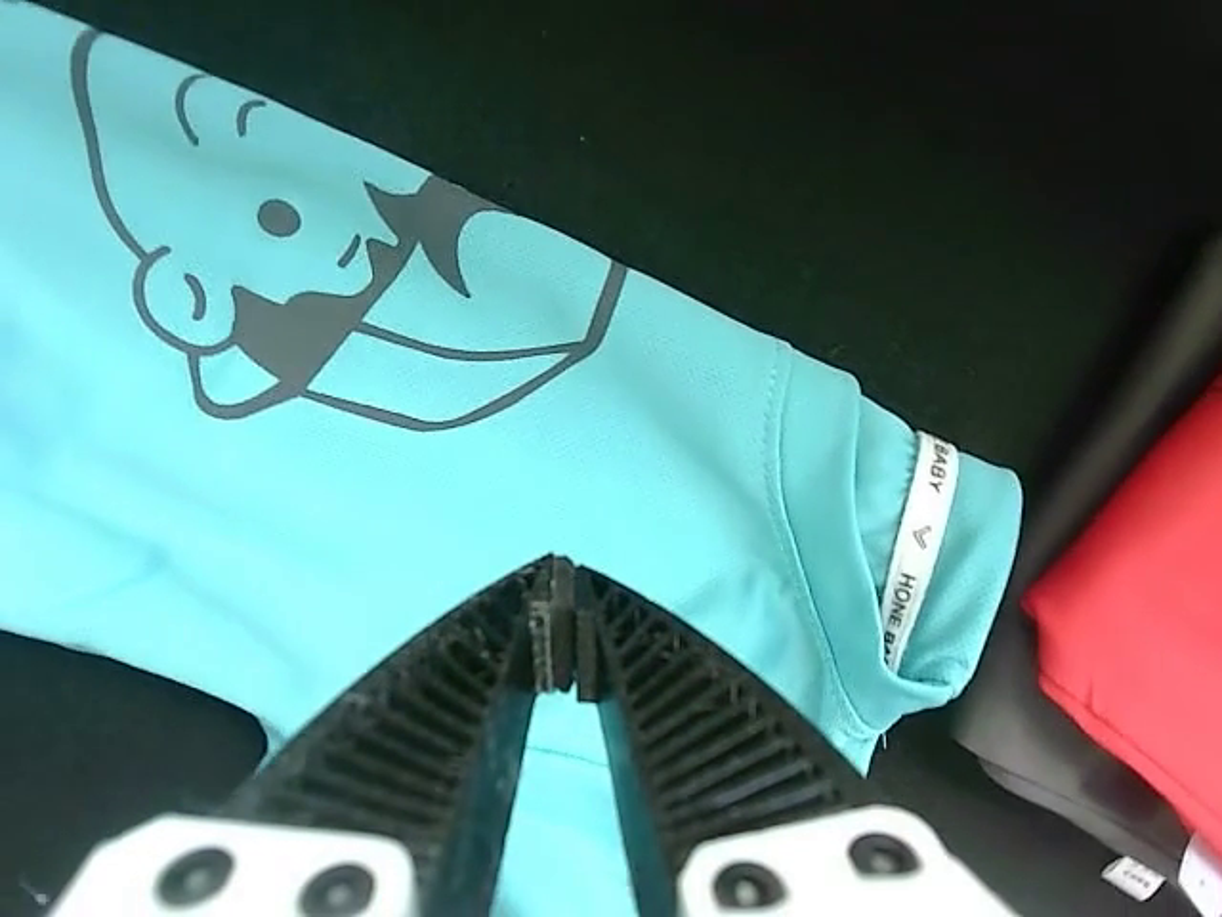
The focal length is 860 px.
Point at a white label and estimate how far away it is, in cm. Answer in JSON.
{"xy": [917, 554], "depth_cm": 22.2}
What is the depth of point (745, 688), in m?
0.101
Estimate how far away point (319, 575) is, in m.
0.226
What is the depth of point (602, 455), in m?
0.231
